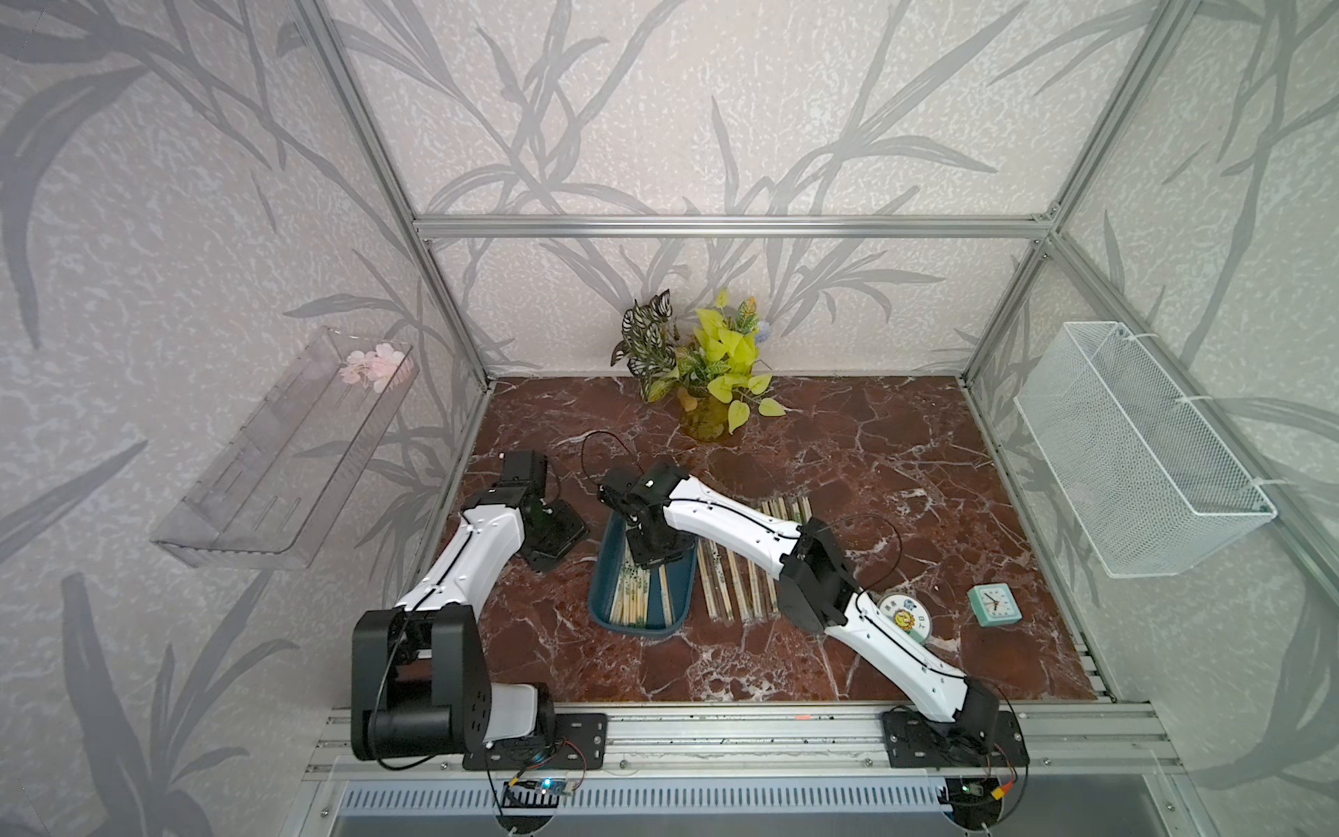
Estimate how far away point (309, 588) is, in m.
0.743
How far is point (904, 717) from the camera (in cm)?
76.5
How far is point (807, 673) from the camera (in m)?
0.815
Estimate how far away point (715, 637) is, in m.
0.849
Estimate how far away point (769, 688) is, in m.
0.800
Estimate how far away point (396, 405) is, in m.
0.754
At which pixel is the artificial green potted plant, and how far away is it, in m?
(710, 372), 0.929 m
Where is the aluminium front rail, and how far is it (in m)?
(834, 743), 0.761 m
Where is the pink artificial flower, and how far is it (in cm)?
(386, 369), 77.0 cm
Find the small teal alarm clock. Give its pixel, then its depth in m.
(994, 604), 0.861 m
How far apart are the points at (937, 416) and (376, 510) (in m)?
1.135
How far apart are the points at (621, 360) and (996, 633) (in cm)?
82.2
